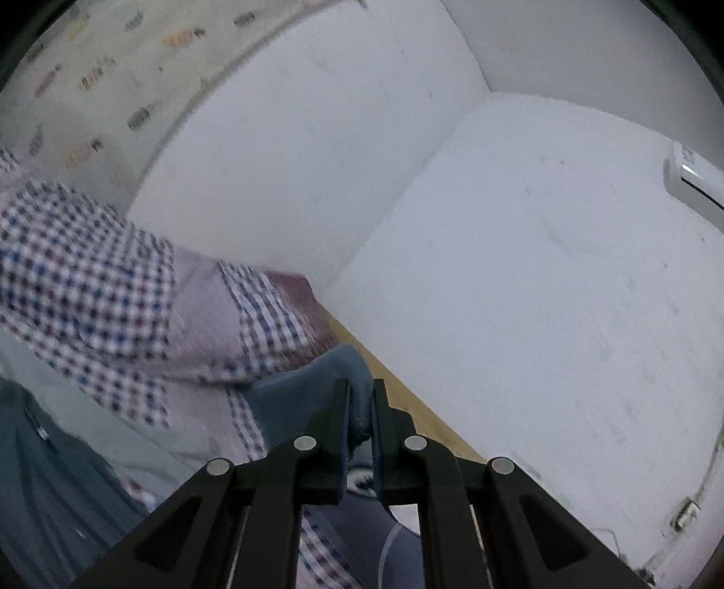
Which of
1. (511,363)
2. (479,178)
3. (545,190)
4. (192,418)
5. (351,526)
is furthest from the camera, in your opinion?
(479,178)

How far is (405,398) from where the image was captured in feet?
3.117

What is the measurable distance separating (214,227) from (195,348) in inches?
21.89

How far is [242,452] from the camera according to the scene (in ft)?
2.101

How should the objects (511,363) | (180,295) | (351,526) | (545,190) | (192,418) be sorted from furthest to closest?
(545,190), (511,363), (180,295), (192,418), (351,526)

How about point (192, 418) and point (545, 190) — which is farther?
point (545, 190)

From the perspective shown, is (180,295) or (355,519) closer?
(355,519)

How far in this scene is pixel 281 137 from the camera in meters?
1.019

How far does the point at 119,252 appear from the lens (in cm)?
57.7

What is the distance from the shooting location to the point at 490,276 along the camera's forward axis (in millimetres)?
1039

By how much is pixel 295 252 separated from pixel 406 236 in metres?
0.546

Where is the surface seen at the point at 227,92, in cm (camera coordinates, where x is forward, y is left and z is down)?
(79.5, 50.9, -79.3)

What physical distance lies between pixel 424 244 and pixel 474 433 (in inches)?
33.56

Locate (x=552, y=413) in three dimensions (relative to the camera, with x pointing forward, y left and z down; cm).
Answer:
(69.4, -61.7, 36.7)

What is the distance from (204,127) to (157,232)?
443 mm

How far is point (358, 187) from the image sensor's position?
134.7 centimetres

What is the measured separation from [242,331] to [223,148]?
713 millimetres

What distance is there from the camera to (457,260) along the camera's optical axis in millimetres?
1155

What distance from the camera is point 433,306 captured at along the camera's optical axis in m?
1.129

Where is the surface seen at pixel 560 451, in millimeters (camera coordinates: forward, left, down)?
(621, -631, 477)

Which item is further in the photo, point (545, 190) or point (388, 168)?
point (388, 168)

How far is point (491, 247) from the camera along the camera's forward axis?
3.574 ft

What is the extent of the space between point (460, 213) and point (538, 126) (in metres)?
0.814
